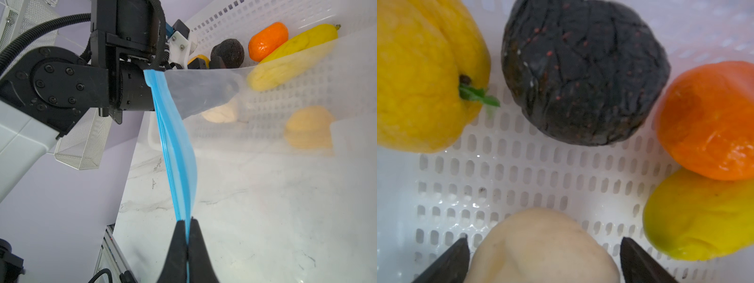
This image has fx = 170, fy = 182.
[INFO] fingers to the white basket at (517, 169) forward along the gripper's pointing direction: 0.04 metres
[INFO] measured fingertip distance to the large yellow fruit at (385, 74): 0.10 metres
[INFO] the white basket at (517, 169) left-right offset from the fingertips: 0.02 metres to the left
